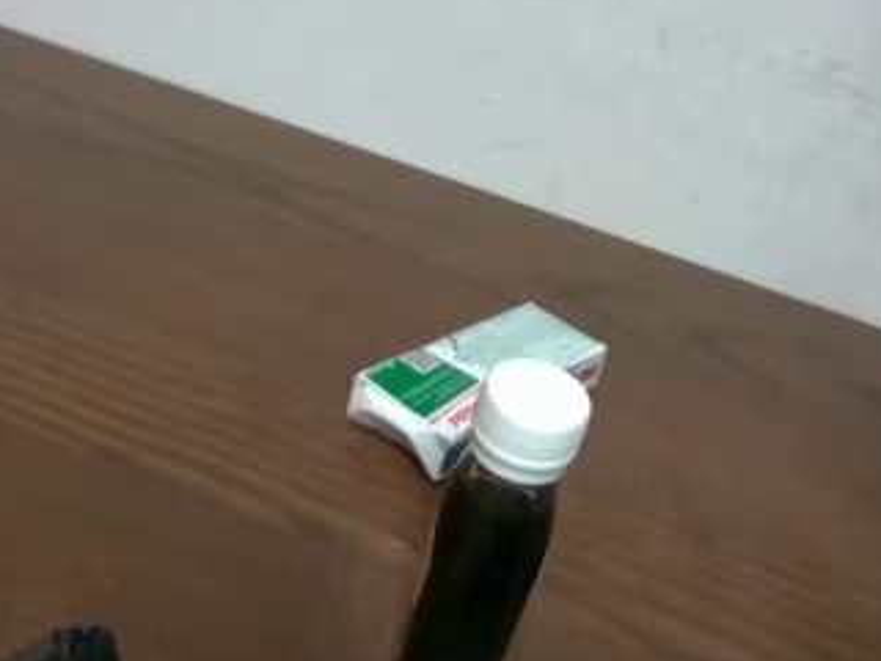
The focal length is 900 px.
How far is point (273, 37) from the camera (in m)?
0.60
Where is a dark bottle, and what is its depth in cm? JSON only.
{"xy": [532, 411], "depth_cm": 23.0}
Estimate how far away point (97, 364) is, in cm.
36.7
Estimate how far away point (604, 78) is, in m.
0.57
